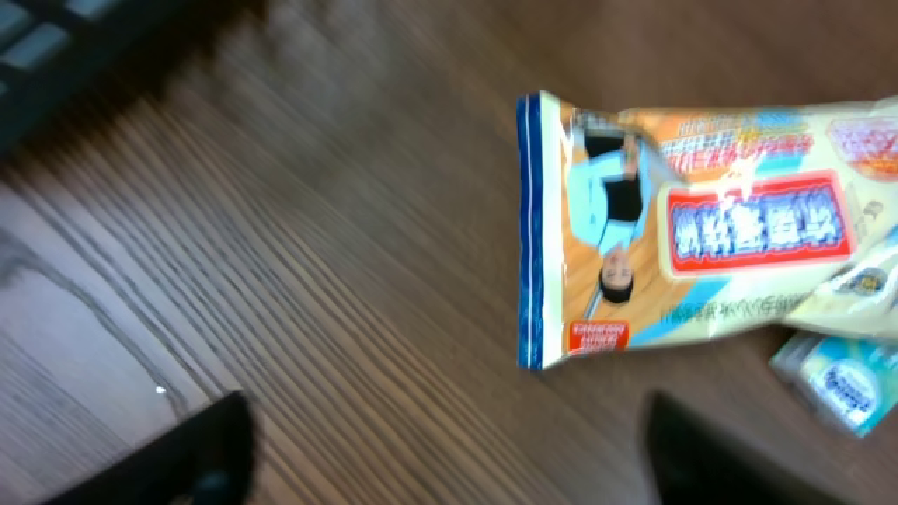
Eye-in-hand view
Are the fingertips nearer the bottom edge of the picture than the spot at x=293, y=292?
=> yep
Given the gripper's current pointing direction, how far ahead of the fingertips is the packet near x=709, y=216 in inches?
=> about 5.7 in
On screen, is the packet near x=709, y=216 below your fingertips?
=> nope
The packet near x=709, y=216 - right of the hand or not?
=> yep
